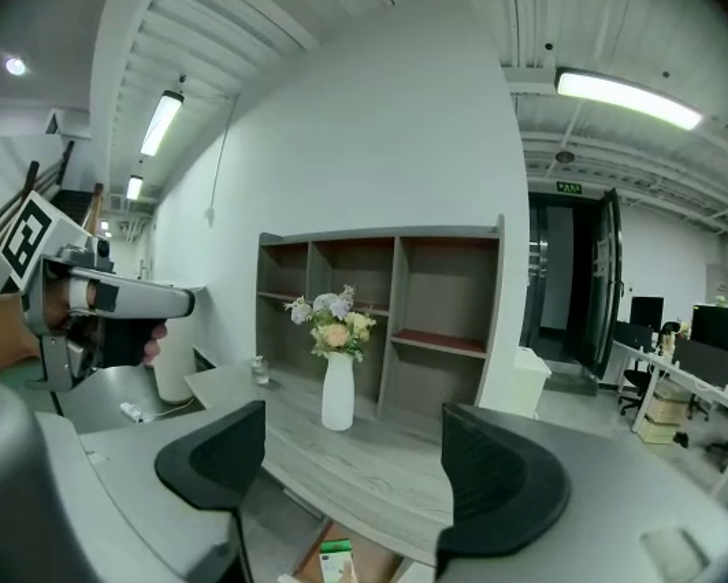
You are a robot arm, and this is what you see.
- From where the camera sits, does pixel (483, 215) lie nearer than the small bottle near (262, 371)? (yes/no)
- yes
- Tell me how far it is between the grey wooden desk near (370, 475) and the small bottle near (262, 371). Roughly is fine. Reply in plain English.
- The small bottle near (262, 371) lies at a distance from the grey wooden desk near (370, 475) of about 53 centimetres.
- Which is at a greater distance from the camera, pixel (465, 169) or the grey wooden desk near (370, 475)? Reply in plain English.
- Between the grey wooden desk near (370, 475) and pixel (465, 169), the one that lies farther from the camera is pixel (465, 169).
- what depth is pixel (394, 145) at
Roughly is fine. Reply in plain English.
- Pixel (394, 145) is at a depth of 65 centimetres.
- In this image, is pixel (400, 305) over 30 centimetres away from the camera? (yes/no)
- yes
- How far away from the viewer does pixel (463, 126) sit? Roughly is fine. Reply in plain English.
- The picture puts pixel (463, 126) at a depth of 54 centimetres.
